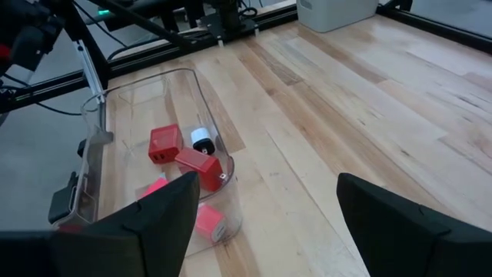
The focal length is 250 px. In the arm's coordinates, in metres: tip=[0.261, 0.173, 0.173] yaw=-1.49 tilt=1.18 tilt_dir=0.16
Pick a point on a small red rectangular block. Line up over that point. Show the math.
Small red rectangular block: at (166, 138)
Where the gripper would land: below the picture
Gap right in the picture ~ -0.166 m
Gap up in the picture ~ 0.217 m
Picture right, in the arm's axes = (cos(yaw), sin(yaw)) = (cos(-1.49), sin(-1.49)) = (0.081, -0.997)
Picture up, in the arm's axes = (-sin(yaw), cos(yaw)) = (0.997, 0.081)
Move = gap right * picture right + gap up * picture up = -0.166 * (0.081, -0.997) + 0.217 * (0.997, 0.081) = (0.203, 0.183) m
New position = tip + move = (0.261, 0.173) + (0.203, 0.183) = (0.464, 0.356) m
Length of the move = sqrt(0.203**2 + 0.183**2) = 0.273 m
Lined up before the move (within 0.02 m)? 0.273 >= 0.02, so no
